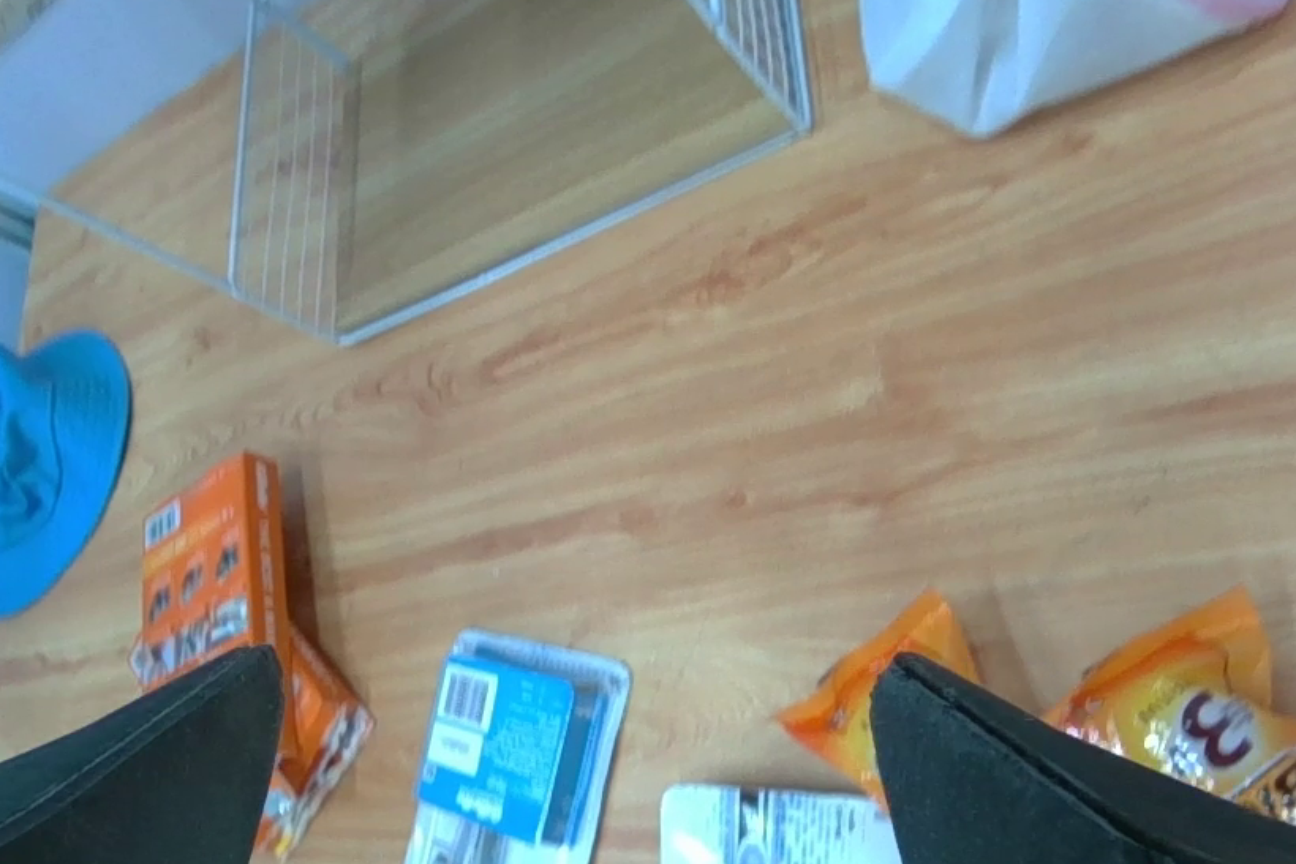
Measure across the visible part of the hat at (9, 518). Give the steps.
Actual span ≈ 20.4 cm
Opposite edges: (8, 349), (11, 612)
Span in pixels = sqrt((11 - 8)^2 + (612 - 349)^2) = 263 px
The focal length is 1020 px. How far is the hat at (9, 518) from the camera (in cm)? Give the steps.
Depth = focal length * actual span / span in pixels = 1020 * 20.4 / 263 = 79.1 cm
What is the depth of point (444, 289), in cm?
56.3
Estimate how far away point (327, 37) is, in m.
0.691
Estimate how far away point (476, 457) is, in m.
0.523
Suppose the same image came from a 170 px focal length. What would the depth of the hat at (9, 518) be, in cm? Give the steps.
Depth = focal length * actual span / span in pixels = 170 * 20.4 / 263 = 13.2 cm
